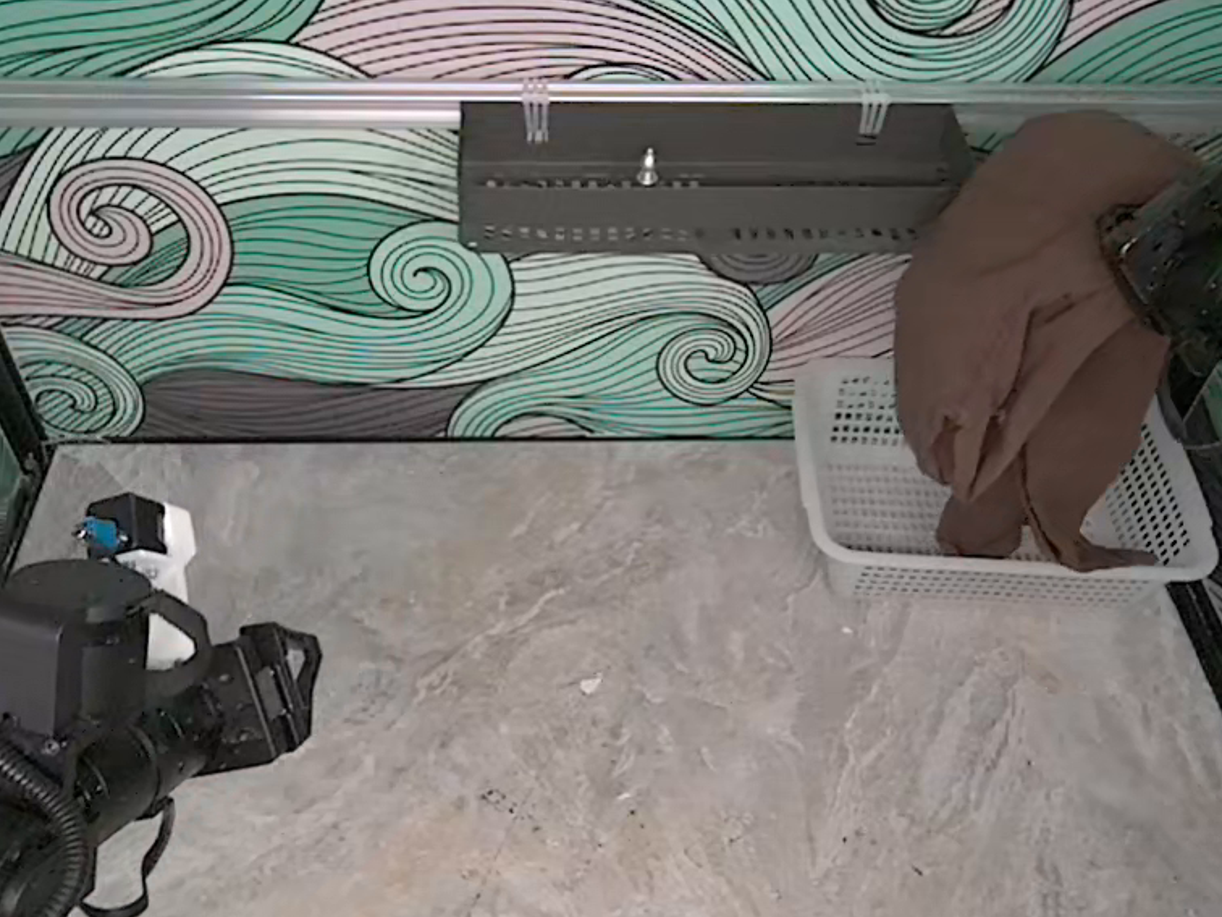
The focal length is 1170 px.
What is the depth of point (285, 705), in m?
0.601
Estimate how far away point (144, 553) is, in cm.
57.6
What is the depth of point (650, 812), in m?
0.977
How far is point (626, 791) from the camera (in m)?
0.985
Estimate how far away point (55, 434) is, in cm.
128.1
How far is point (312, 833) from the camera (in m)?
0.958
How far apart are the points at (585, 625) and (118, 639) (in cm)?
65.9
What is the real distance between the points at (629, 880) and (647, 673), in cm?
20.6
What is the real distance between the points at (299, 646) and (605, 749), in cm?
42.6
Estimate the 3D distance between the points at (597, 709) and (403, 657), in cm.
18.4
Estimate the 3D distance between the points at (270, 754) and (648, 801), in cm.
47.4
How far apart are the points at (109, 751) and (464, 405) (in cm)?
79.3
